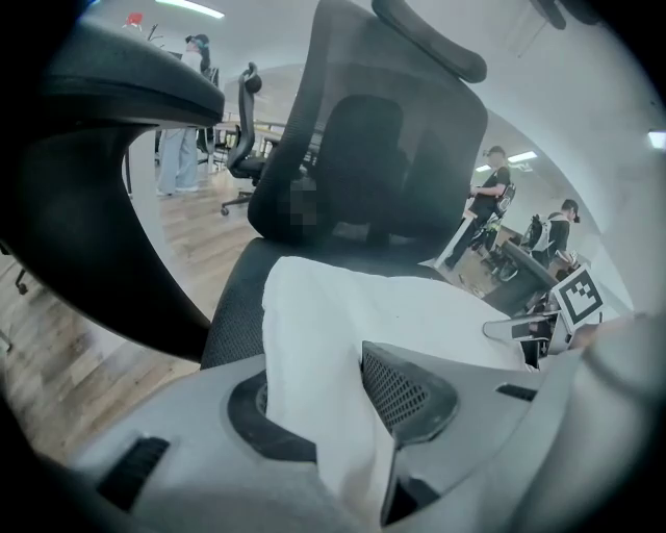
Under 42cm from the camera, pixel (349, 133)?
yes

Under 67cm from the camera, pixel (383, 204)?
yes

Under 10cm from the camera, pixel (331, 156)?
no

